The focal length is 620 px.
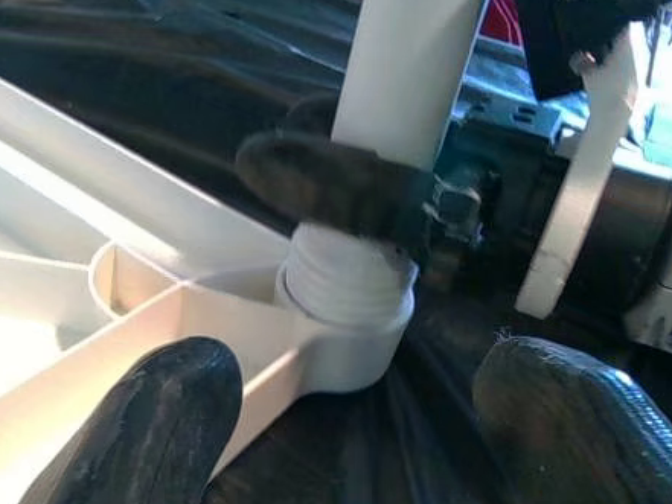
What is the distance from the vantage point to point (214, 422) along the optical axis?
0.09m

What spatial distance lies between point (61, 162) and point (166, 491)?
0.23 meters

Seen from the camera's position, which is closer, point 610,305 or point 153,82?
point 610,305

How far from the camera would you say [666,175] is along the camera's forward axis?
0.612ft

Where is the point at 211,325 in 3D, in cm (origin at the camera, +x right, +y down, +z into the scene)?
(-4.2, 2.5, 20.4)

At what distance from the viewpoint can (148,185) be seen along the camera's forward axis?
0.25 meters

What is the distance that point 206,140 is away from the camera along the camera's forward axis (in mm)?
332

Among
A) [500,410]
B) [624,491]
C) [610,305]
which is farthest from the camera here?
[610,305]

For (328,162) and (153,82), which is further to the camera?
(153,82)

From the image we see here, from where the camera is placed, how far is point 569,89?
16.6 cm

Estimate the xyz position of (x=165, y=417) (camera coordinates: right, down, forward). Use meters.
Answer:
(-0.020, 0.020, 0.071)

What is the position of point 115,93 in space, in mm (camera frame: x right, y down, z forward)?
(-129, -92, 361)

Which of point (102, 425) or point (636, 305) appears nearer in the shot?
point (102, 425)

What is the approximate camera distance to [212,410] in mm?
84

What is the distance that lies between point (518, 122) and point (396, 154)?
0.04 metres

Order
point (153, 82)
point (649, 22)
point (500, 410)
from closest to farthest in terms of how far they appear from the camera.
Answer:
point (500, 410) < point (649, 22) < point (153, 82)

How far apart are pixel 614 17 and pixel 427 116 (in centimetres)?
5.0

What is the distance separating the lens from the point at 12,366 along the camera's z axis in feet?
0.59

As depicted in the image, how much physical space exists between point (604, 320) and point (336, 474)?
0.340ft

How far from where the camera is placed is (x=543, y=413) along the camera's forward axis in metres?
0.08

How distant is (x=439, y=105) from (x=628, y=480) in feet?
0.41

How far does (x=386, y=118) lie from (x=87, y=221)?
0.400ft

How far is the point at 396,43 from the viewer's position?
167 mm
